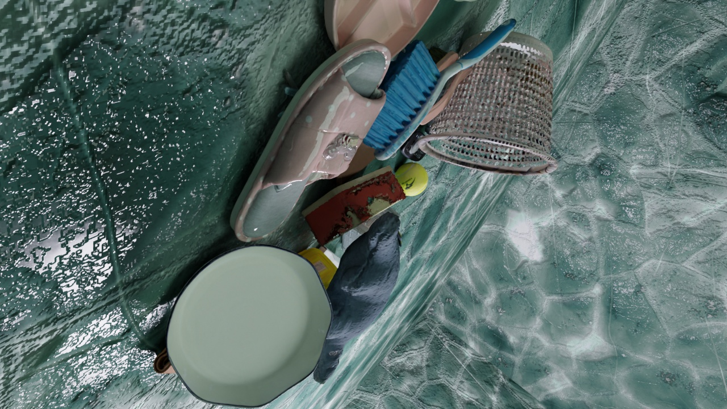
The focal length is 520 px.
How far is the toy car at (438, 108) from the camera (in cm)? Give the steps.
Edges: (453, 83), (424, 126)
Physical size: about 9.6 cm
Size in pixels = sqrt((453 - 424)^2 + (126 - 83)^2) = 52 px
Depth = focal length * physical size / size in pixels = 520 * 9.6 / 52 = 96.0 cm
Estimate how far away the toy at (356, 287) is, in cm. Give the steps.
Edges: (392, 212), (320, 383)
Physical size: about 27.6 cm
Size in pixels = sqrt((392 - 320)^2 + (383 - 212)^2) = 186 px
Depth = focal length * physical size / size in pixels = 520 * 27.6 / 186 = 77.2 cm
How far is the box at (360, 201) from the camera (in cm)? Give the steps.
Edges: (310, 228), (396, 178)
Physical size: about 15.2 cm
Size in pixels = sqrt((396 - 310)^2 + (228 - 178)^2) = 99 px
Depth = focal length * physical size / size in pixels = 520 * 15.2 / 99 = 79.8 cm
